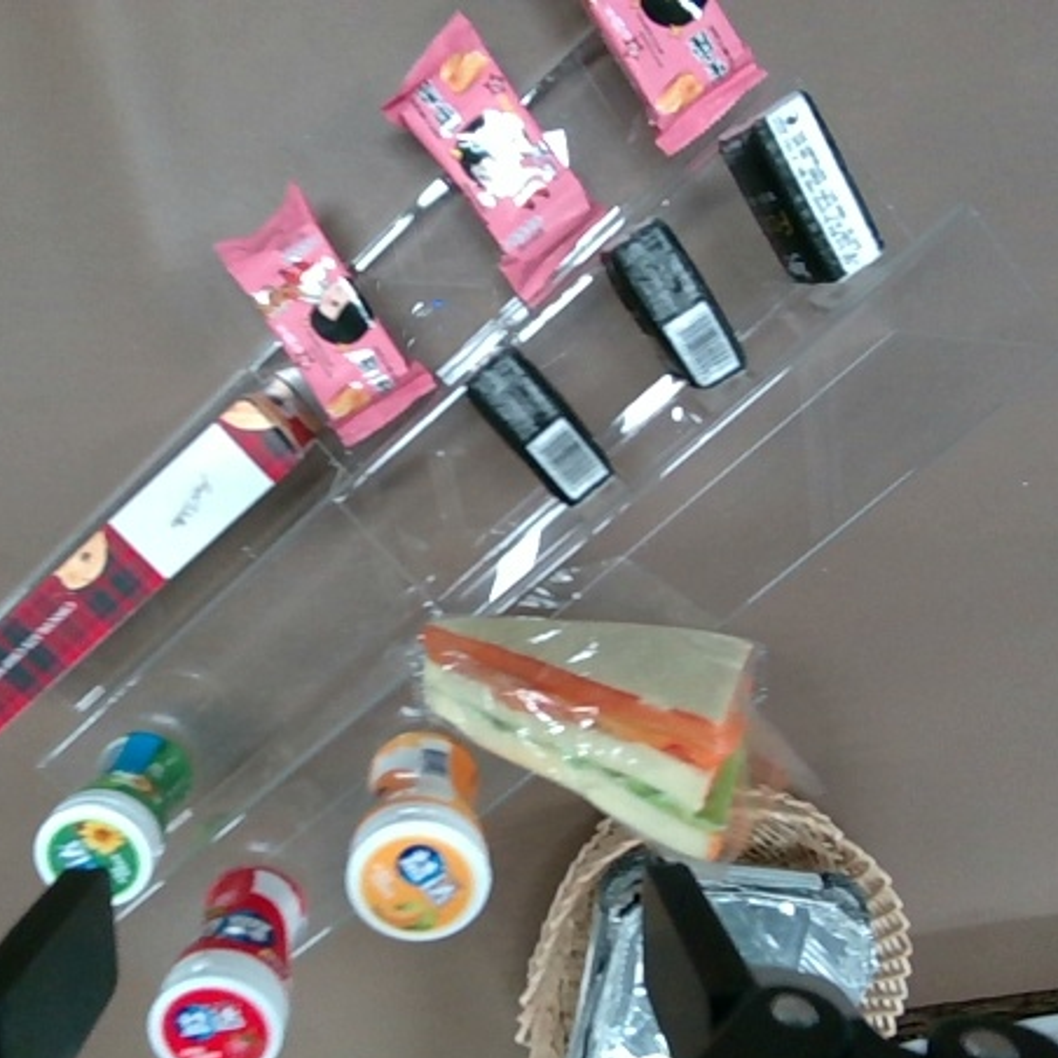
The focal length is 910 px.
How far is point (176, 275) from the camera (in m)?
0.51
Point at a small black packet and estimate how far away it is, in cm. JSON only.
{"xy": [513, 396], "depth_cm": 38.3}
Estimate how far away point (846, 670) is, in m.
0.57
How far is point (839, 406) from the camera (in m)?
0.52
